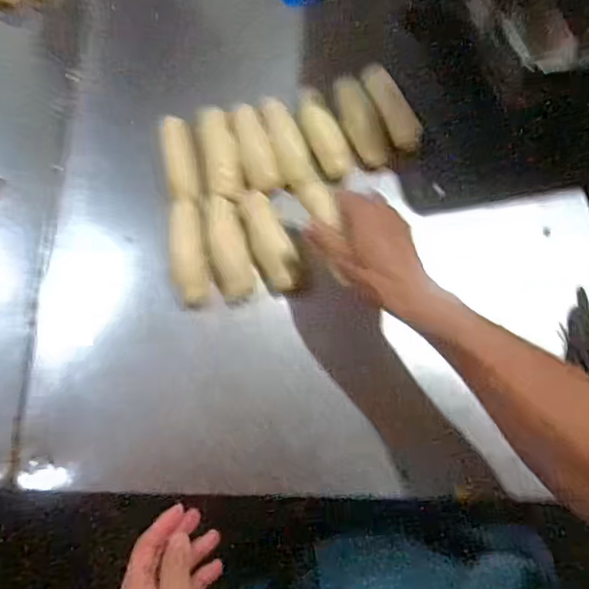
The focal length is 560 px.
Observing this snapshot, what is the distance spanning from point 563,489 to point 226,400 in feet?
1.013

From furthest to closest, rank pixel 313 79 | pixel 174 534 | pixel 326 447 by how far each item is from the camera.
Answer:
pixel 313 79 → pixel 326 447 → pixel 174 534

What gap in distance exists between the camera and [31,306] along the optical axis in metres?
0.596

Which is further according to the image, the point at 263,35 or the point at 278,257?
the point at 263,35

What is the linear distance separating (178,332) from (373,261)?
22.5cm

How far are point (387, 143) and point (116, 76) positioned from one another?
339 millimetres

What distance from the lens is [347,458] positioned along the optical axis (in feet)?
1.754

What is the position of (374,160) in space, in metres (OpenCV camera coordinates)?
(0.087, -0.146, 0.606)

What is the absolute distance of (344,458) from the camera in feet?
1.757

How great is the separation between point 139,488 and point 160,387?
0.095 meters

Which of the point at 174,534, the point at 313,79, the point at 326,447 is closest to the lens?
the point at 174,534

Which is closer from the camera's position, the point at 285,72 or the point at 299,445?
the point at 299,445

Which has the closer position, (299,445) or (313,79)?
(299,445)

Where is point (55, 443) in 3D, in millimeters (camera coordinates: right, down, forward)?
(-231, 144, 556)

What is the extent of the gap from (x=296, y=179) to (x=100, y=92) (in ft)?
0.909

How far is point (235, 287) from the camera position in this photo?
1.880 ft

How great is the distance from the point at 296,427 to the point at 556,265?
0.317 metres

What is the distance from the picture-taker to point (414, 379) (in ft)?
1.804

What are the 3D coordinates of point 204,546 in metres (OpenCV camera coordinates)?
(-0.079, 0.220, 0.505)

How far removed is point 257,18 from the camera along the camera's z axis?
672mm

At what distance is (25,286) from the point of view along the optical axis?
0.601 metres

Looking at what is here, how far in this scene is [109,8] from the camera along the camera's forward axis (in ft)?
2.247

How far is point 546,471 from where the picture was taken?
389 mm
